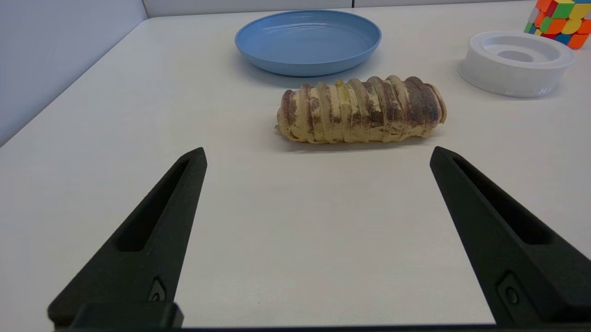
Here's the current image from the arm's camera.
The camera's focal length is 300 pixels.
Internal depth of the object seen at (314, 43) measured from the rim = 24 mm
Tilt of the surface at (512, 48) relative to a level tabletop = 22 deg
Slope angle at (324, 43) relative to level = 3 deg
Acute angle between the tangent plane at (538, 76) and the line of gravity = 0 deg
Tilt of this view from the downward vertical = 48 deg
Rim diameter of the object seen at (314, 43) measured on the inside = 184 mm
